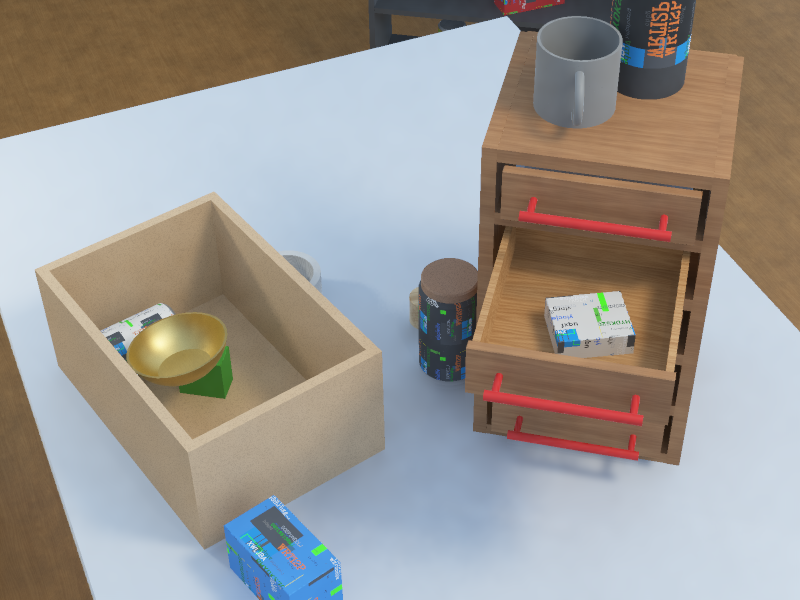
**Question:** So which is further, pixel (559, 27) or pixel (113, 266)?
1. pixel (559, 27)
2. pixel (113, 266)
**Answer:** 2

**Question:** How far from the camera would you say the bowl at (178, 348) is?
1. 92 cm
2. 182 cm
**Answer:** 2

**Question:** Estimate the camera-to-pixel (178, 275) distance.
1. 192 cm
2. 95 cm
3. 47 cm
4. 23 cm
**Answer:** 1

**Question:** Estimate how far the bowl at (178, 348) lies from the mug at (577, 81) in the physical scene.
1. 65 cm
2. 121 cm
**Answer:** 1

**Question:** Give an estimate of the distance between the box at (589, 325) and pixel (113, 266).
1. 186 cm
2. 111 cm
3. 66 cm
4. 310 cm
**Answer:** 3

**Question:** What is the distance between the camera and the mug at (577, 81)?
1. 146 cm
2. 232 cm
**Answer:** 1

